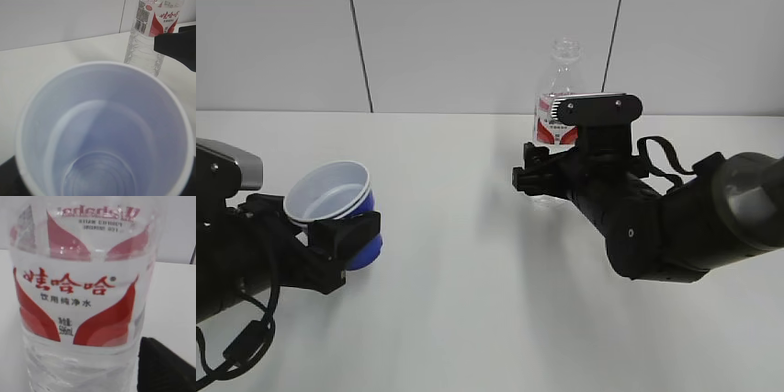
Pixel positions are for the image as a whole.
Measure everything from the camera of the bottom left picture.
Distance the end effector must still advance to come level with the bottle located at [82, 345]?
The bottle located at [82, 345] is 0.009 m ahead.

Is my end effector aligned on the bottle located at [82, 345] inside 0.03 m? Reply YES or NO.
YES

